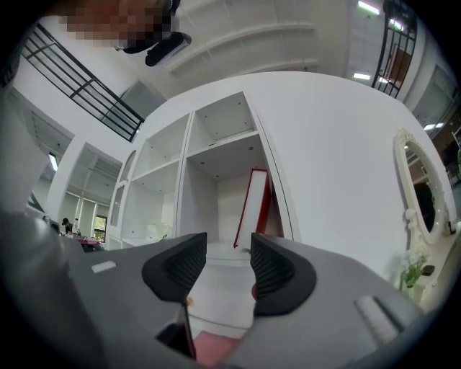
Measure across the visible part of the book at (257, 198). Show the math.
Physical size ~ 16.2 cm
Endpoints: (246, 247), (265, 169)
Size in the image = sqrt((265 - 246)**2 + (247 - 169)**2) = 80 px
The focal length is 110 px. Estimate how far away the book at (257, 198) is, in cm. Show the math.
Distance from the camera = focal length * physical size / size in the image = 110 * 16.2 / 80 = 22.3 cm
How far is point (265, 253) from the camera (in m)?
0.072
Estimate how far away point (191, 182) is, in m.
0.374
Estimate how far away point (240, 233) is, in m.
0.199
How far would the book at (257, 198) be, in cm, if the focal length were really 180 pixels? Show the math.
Distance from the camera = focal length * physical size / size in the image = 180 * 16.2 / 80 = 36.5 cm
